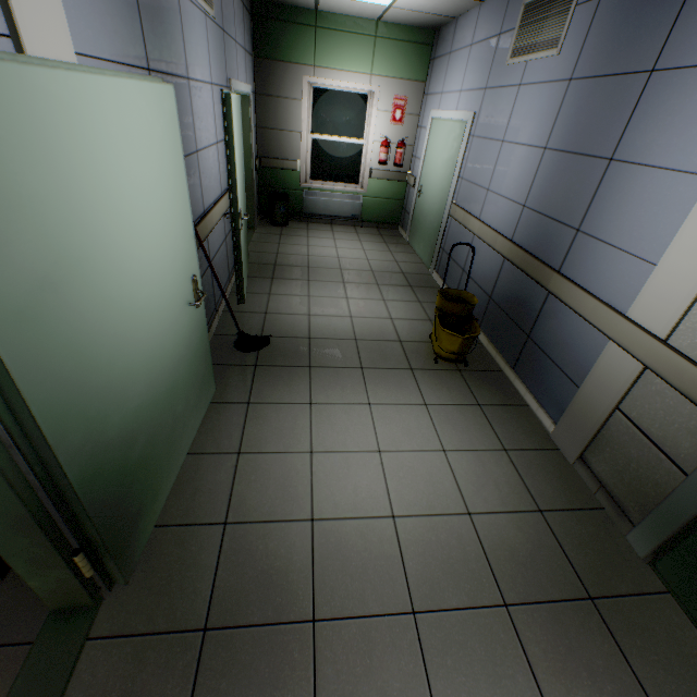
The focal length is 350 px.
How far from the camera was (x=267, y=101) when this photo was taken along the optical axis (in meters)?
6.15

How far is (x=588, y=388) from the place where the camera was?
252 cm

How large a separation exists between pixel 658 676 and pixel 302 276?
4780 millimetres

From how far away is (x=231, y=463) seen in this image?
2.35m

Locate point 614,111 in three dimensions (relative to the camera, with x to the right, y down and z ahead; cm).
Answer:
(184, -164, 241)

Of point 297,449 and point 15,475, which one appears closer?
point 15,475

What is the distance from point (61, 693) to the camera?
1377 mm

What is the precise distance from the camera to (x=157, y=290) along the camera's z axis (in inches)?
68.9

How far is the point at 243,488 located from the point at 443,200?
4.83 metres

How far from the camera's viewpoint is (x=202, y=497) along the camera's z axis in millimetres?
2133

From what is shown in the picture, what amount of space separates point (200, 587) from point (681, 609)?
2569 millimetres

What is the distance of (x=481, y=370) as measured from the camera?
3562mm

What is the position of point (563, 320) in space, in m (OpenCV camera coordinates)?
(1.74, -0.22, 2.82)

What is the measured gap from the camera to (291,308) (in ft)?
13.8

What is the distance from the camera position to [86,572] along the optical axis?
4.84ft

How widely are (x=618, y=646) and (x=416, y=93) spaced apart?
7615 millimetres

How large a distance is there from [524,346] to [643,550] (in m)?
1.72

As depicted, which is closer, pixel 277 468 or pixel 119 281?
pixel 119 281

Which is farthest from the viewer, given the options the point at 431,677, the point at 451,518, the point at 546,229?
the point at 546,229

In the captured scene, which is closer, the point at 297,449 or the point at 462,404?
the point at 297,449

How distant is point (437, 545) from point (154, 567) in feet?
5.06

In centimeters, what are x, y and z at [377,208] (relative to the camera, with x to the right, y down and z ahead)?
(61, -296, 738)

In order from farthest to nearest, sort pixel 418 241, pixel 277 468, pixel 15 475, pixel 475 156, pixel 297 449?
pixel 418 241
pixel 475 156
pixel 297 449
pixel 277 468
pixel 15 475
